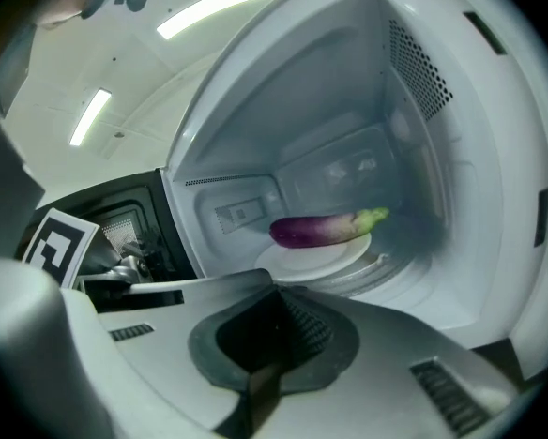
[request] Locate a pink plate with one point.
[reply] There isn't a pink plate in this view.
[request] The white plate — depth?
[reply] 0.139 m
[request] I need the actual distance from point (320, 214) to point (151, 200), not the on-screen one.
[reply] 0.346 m
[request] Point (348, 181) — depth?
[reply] 0.276 m
